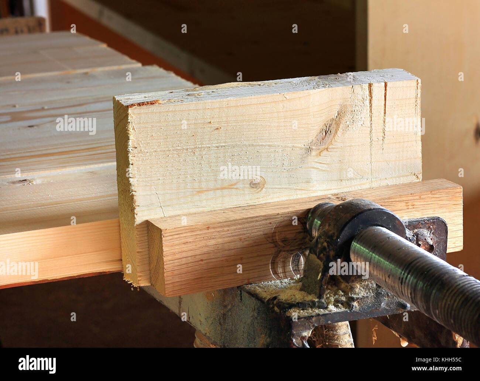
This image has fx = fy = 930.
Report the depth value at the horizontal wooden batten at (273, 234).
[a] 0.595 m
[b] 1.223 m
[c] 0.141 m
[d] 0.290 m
[a] 0.595 m

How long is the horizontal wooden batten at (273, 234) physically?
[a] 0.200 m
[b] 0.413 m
[a] 0.200 m

